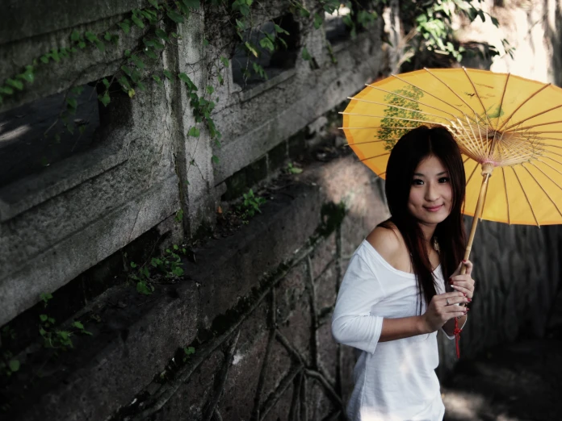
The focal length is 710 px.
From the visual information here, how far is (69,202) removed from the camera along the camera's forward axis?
2.34 metres

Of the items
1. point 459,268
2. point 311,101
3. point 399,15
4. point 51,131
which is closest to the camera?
point 459,268

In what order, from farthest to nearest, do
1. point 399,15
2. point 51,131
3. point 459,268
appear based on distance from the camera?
1. point 399,15
2. point 51,131
3. point 459,268

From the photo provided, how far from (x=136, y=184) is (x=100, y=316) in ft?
1.73

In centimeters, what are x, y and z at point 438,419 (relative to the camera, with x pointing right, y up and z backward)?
(57, -77, -260)

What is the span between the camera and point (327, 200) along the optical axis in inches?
157

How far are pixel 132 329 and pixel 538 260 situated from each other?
5.59 m

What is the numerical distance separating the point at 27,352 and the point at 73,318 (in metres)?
0.24

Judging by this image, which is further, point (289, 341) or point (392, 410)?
point (289, 341)

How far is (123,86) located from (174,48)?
0.40 m

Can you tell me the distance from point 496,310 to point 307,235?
11.3ft

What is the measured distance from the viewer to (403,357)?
8.26 ft

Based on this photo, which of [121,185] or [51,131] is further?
[51,131]

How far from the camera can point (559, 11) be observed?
288 inches

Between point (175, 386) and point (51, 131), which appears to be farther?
point (51, 131)

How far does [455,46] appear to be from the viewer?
5.31 meters

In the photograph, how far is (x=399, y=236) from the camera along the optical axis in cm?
247

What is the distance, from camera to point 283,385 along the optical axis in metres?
3.58

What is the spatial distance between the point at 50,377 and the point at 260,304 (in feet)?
4.25

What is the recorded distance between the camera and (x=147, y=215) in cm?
276

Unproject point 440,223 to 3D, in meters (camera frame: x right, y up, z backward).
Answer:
(0.58, -0.05, -2.59)

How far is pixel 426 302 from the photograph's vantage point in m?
2.47

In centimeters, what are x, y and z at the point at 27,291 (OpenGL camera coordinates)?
(-78, -25, -217)
